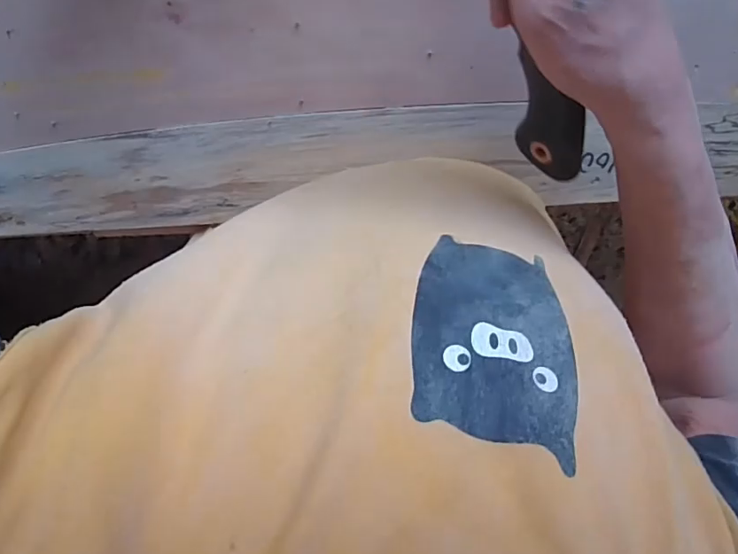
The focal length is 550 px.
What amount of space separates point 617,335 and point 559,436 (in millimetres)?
72

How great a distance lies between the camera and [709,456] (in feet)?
0.798

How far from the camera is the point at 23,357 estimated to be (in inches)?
6.55

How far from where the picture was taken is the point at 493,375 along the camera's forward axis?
203 mm

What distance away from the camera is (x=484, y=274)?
0.246 meters

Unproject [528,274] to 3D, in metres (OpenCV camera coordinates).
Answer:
(0.076, 0.000, 0.254)

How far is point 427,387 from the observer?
0.196 m

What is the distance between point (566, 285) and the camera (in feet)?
0.841

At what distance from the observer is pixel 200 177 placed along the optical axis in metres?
0.401

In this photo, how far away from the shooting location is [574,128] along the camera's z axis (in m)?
0.267

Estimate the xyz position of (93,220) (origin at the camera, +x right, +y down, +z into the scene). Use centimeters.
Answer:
(-23.7, -4.6, 42.6)

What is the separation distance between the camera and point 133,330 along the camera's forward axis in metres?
0.199

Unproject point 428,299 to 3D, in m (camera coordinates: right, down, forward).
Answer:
(0.025, 0.010, 0.226)

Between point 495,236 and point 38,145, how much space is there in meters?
0.355

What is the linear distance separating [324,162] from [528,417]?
0.259 m
